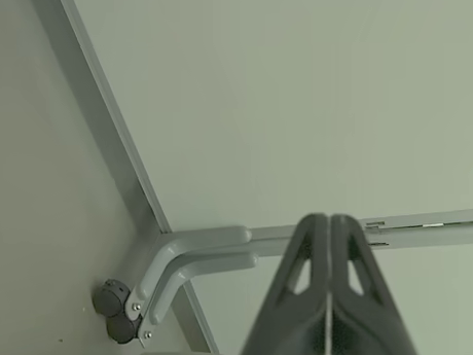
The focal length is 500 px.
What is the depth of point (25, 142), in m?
0.721
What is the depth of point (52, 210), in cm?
76.6
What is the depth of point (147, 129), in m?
0.848
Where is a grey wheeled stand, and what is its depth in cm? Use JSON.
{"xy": [191, 253], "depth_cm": 98.9}
